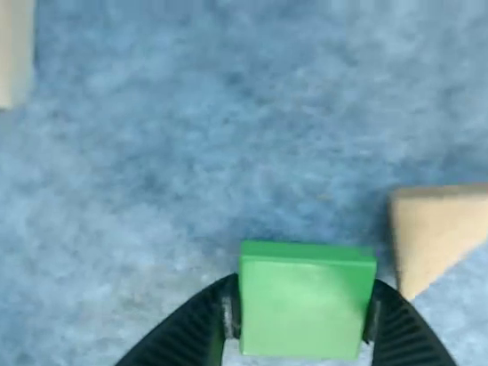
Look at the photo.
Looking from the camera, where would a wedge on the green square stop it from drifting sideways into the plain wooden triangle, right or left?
right
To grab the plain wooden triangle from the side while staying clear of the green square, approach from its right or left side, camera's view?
right
